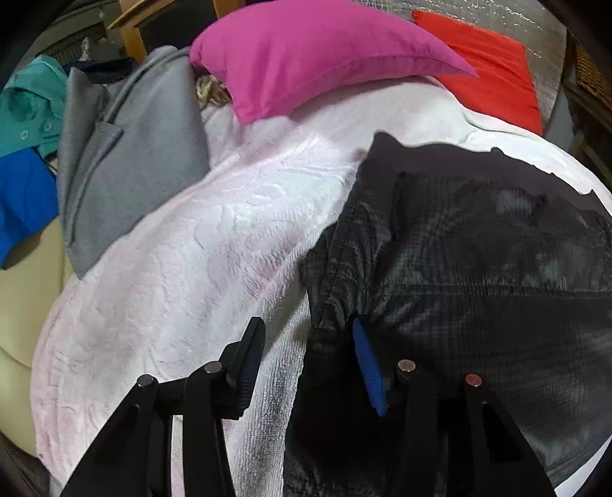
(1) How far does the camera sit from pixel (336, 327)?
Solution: About 11 cm from the camera.
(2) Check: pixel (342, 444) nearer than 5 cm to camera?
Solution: No
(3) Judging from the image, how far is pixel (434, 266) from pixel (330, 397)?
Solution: Somewhere around 9 cm.
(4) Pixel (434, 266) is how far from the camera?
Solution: It's 12 cm away.
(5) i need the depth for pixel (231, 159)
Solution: I'd say 30 cm.
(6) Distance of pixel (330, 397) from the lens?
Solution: The depth is 9 cm.
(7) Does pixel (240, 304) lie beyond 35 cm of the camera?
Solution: No
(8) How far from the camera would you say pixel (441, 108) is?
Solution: Roughly 27 cm.
